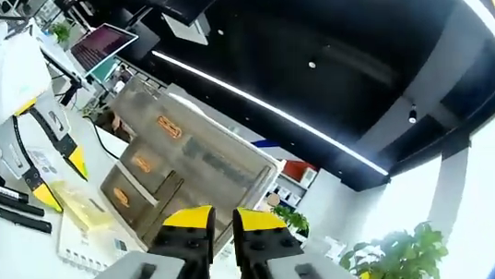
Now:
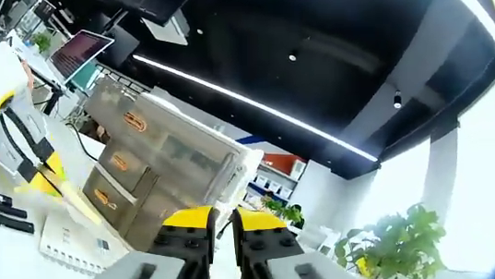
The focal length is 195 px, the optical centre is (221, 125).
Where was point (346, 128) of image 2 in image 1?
[359, 140]
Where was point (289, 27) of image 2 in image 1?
[310, 34]
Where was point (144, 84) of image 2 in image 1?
[161, 80]
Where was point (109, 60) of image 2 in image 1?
[128, 55]
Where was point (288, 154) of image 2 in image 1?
[299, 161]
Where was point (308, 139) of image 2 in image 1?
[321, 147]
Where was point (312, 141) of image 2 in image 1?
[325, 150]
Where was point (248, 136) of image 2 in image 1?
[261, 140]
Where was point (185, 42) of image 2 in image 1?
[205, 42]
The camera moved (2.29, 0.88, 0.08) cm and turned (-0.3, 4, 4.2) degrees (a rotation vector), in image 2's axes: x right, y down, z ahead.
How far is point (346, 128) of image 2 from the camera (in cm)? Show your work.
Match in image 1: (359, 140)
Lens distortion: too large to triangulate
Depth by eye ≈ 296.6 cm
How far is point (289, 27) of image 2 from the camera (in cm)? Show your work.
Match in image 1: (310, 34)
Lens distortion: too large to triangulate
Depth by eye ≈ 209.3 cm
